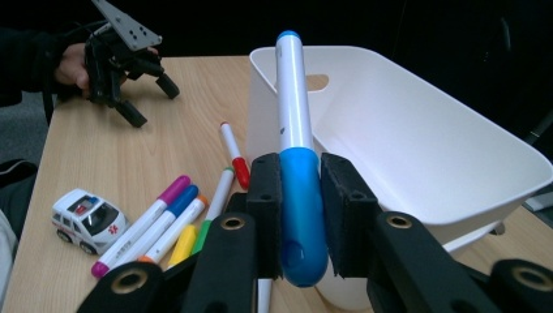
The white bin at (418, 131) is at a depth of 33.1 cm.
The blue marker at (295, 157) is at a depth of 11.2 cm.
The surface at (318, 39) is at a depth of 127.6 cm.
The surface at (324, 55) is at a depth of 35.7 cm.
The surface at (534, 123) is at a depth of 172.7 cm.
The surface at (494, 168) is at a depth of 26.4 cm.
